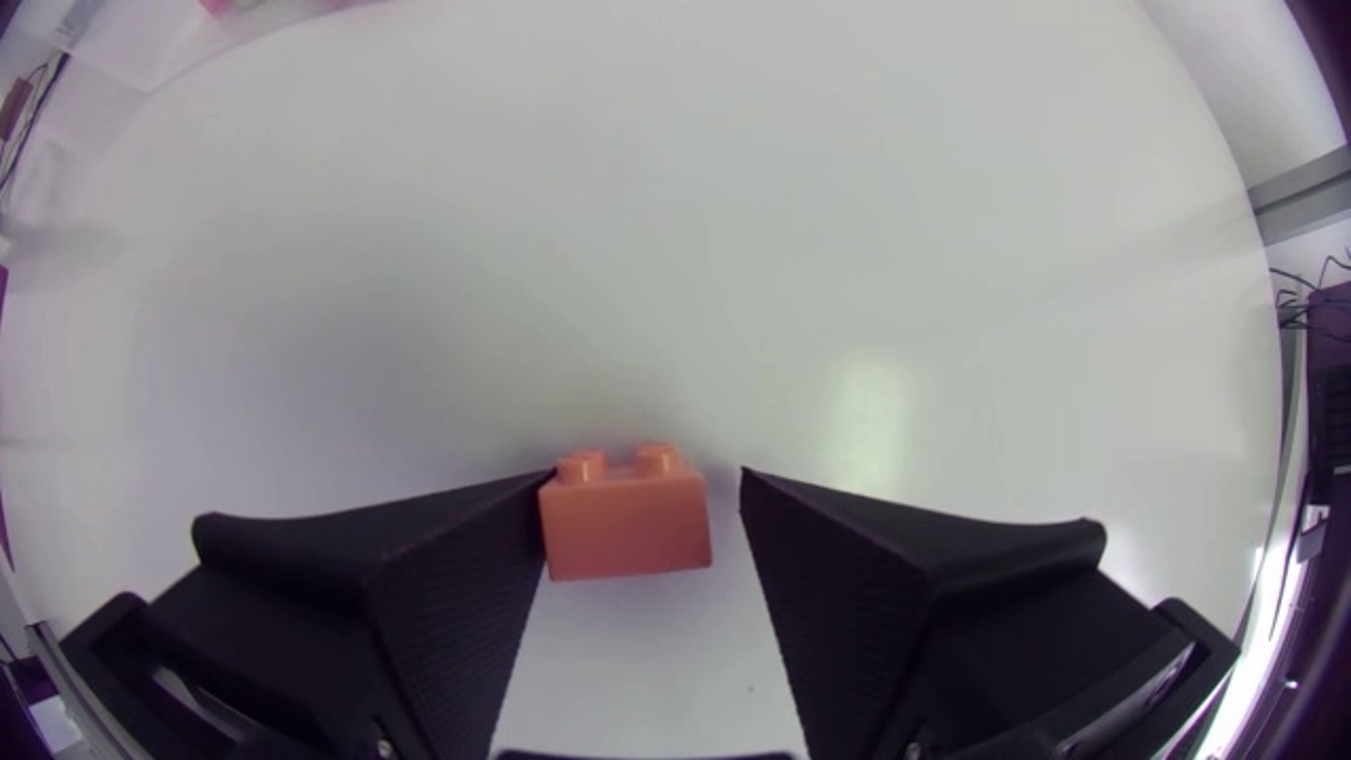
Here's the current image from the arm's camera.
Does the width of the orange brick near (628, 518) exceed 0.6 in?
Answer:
yes
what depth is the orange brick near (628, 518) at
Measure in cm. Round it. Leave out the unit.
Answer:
10
